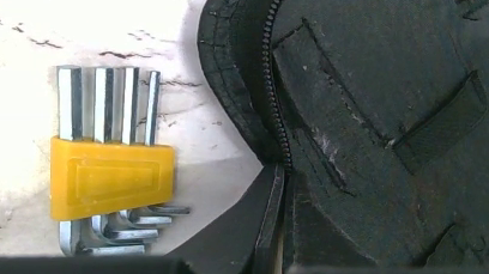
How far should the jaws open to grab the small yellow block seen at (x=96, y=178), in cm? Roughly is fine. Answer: roughly 2cm
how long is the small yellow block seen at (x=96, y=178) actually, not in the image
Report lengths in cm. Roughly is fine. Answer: roughly 3cm
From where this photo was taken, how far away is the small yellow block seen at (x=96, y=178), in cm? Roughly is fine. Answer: roughly 13cm
